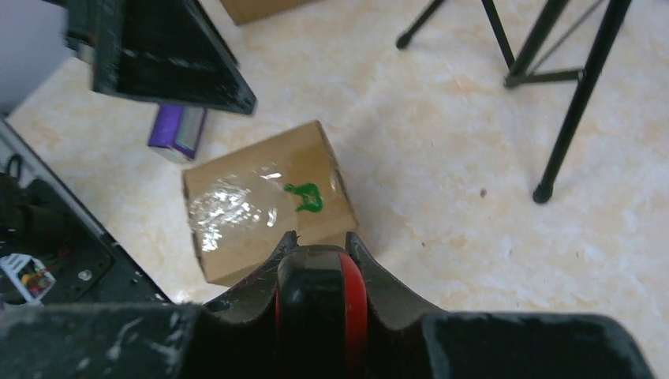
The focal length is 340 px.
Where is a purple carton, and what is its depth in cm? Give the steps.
Location: (180, 120)
Edges: (154, 125), (199, 137)
Apparent size = √((199 − 154)² + (137 − 125)²) = 47 px
Physical size ≈ 5.9 cm
Depth = focal length × physical size / apparent size = 340 × 5.9 / 47 = 42.7 cm
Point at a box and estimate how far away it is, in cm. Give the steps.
Location: (266, 191)
Edges: (192, 232), (341, 178)
Apparent size = √((341 − 192)² + (232 − 178)²) = 158 px
Physical size ≈ 11.7 cm
Depth = focal length × physical size / apparent size = 340 × 11.7 / 158 = 25.2 cm
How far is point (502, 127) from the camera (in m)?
0.429
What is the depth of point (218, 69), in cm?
19.3
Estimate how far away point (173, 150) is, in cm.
44.2
